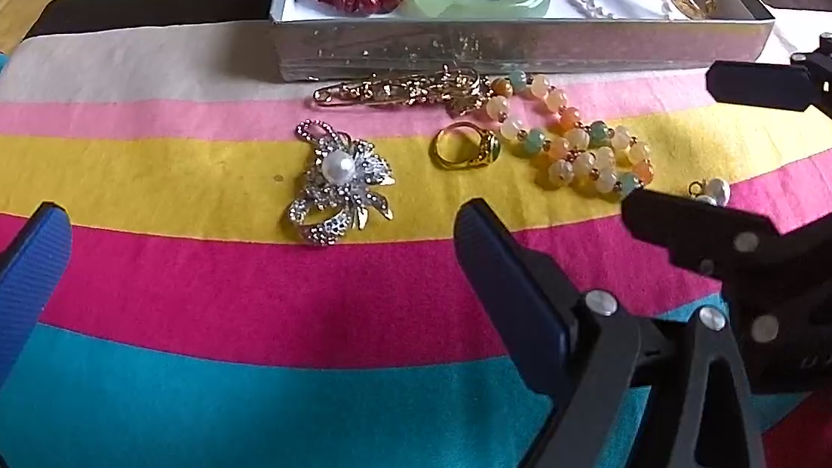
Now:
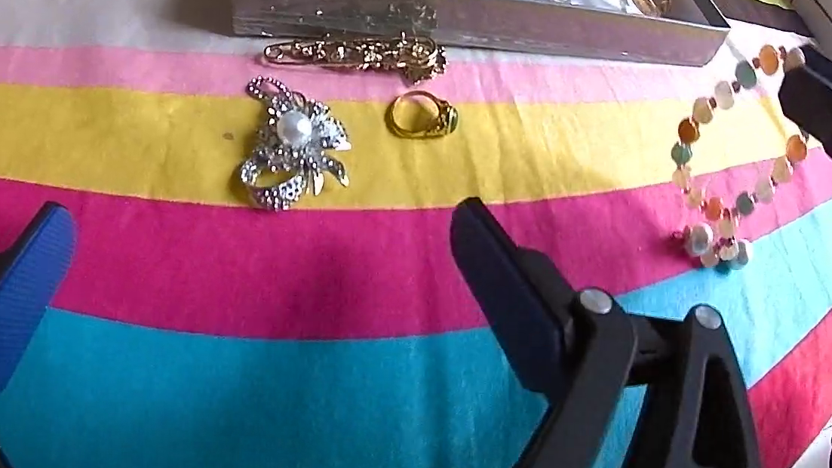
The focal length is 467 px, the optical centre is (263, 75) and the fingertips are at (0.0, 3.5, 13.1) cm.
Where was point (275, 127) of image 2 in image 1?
[321, 167]
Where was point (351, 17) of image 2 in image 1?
[396, 56]
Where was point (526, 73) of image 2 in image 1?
[570, 94]
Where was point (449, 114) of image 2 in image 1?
[490, 142]
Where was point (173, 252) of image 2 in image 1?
[225, 288]
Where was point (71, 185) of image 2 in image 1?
[130, 229]
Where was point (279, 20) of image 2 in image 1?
[325, 64]
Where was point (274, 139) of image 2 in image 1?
[320, 178]
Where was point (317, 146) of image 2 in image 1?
[361, 182]
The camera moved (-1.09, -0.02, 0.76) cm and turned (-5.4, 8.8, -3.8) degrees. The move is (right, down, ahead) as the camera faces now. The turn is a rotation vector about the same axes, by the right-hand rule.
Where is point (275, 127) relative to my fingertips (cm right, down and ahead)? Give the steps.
In image 1: (321, 167)
Lens distortion: small
With the camera's turn undone = (321, 167) rotated by (5.4, -8.8, 3.8) degrees = (244, 123)
Shift in x = 244 - 275 = -31 px
Pixels from centre = 244 - 263 = -19 px
Depth = (focal length × move right - pixels from centre × move ahead) / shift = (467 × (-1.09) - (-19) × 0.76) / (-31) = (-509.03 - (-14.44)) / (-31) = -494.59 / (-31) = 16.0 cm
Right of the camera = (x - centre x) × depth / focal length = (275 - 263) × 16.0 / 467 = 0.4 cm
Down from the camera = (y - centre y) × depth / focal length = (127 - 75) × 16.0 / 467 = 1.8 cm
Offset = (right, down, depth) - fingertips = (0.4, 1.8, 16.0) - (0.0, 3.5, 13.1) = (0.4, -1.7, 2.9) cm
If I closed now, would that point be between the fingertips? no
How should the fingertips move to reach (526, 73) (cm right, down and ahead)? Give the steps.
In image 1: (570, 94)
Lens distortion: too large to triangulate
Depth ≈ 18.7 cm
Right of the camera ≈ 11.9 cm
Down from the camera ≈ -0.1 cm
Offset = (right, down, depth) - fingertips = (11.9, -0.1, 18.7) - (0.0, 3.5, 13.1) = (11.9, -3.6, 5.6) cm
If I closed now, would that point be between the fingertips? no
